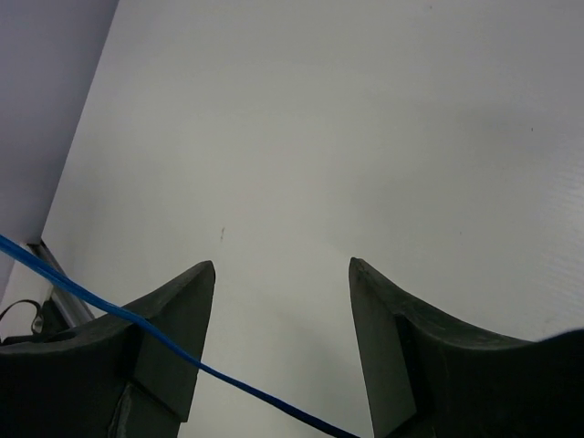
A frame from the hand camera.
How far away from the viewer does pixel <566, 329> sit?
16.9 cm
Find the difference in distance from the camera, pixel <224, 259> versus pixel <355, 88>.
5.5 cm
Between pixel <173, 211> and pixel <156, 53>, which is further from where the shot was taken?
Pixel <156, 53>
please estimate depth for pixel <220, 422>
29.1 cm
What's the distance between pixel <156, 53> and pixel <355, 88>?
32.2 cm
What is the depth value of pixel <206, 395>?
30.6 cm
